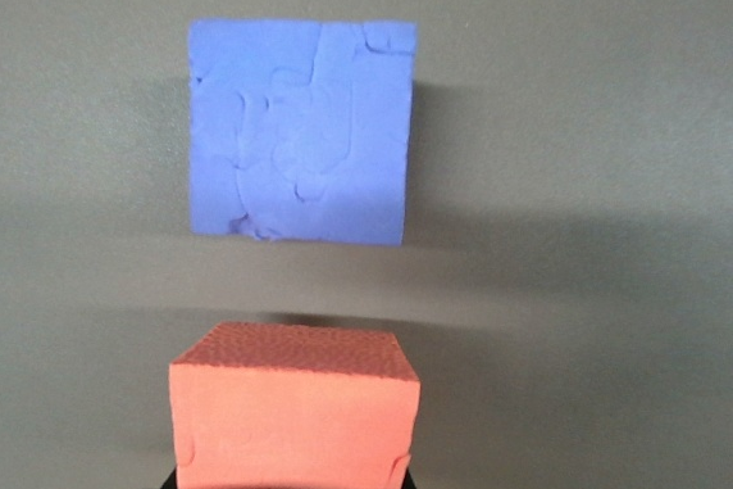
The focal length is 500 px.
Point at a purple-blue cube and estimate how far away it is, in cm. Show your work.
Position in the image: (299, 130)
Edges: (190, 129), (409, 134)
Apparent size = √((409 − 190)² + (134 − 129)²) = 219 px
Physical size ≈ 6.0 cm
Distance = focal length × physical size / apparent size = 500 × 6.0 / 219 = 13.7 cm
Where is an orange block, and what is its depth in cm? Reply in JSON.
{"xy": [294, 408], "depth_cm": 11.6}
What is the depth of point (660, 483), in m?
0.210
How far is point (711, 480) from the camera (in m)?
0.207
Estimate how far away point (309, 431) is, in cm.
11.8
